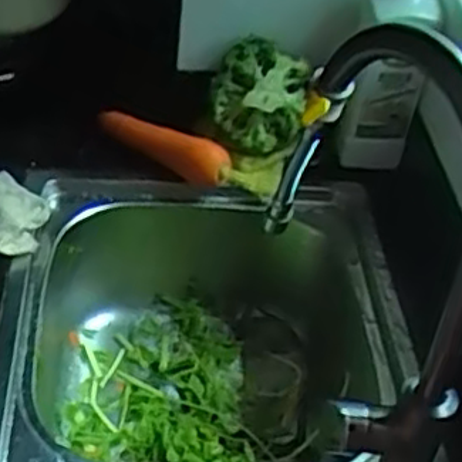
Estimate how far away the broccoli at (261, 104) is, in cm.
104.4
